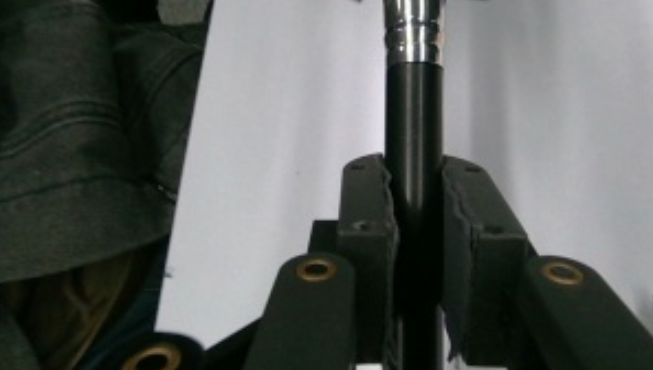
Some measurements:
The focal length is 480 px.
**Question:** Estimate depth: the surface at 579,238. A rough figure will do. Spell it out.
**Answer:** Six inches

**Question:** Which is nearer to the camera, would you say: the surface at 198,230 or the surface at 5,159?
**Answer:** The surface at 198,230

**Question:** Give me the difference in range between the surface at 148,164 and the surface at 647,27, the first being farther. A rough figure will do. Spell it out.
**Answer:** Three inches

**Question:** the surface at 220,331 further than 13 inches from cam
**Answer:** No

**Question:** Straight-line distance, the surface at 148,164 to the surface at 198,230? A rough figure will do. Spell it out.
**Answer:** Four inches

**Question:** In this photo, does the surface at 339,287 lie less than 4.5 inches from the point the shot was taken from?
**Answer:** Yes

